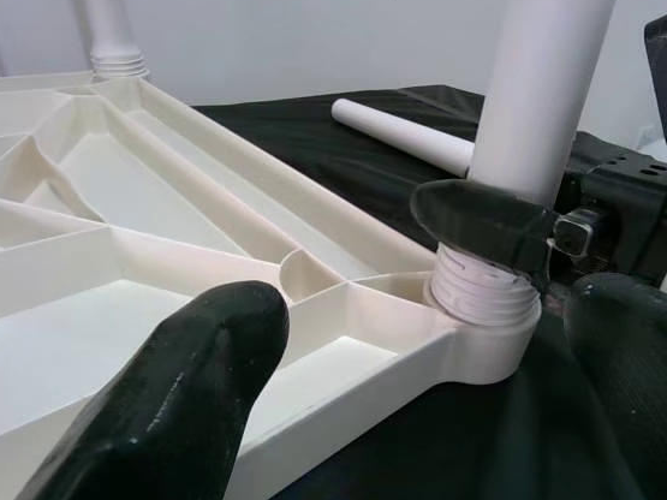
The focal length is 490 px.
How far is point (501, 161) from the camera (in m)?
0.179
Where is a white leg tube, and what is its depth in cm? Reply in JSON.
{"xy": [115, 54], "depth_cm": 42.3}
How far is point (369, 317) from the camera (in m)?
0.196
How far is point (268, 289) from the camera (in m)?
0.092
